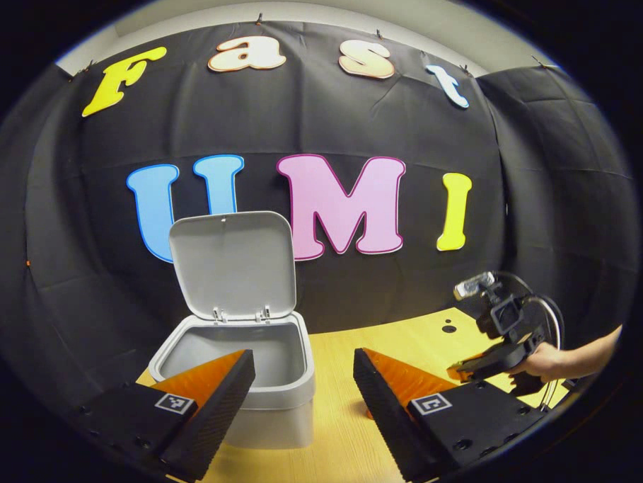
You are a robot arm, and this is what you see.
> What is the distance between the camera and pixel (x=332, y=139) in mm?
537
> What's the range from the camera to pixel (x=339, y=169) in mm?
564
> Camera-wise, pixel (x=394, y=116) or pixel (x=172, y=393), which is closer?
pixel (x=172, y=393)
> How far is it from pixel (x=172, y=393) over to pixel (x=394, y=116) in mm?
748
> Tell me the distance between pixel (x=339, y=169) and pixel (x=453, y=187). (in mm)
407
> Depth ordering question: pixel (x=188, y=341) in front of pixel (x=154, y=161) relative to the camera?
Yes
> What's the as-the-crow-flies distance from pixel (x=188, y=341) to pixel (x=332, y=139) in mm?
603
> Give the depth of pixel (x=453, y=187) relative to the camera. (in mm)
650
